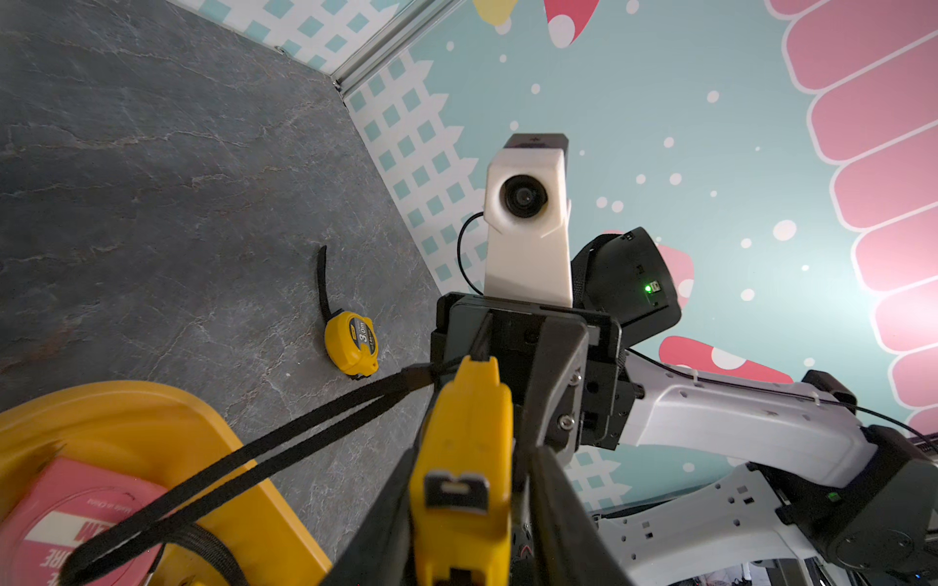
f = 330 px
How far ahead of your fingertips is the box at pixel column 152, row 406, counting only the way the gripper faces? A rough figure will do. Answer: Roughly 6 cm.
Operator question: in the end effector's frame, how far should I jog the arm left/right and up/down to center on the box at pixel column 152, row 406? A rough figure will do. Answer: Left by 16 cm; down by 3 cm.
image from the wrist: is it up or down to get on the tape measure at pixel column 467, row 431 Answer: Up.
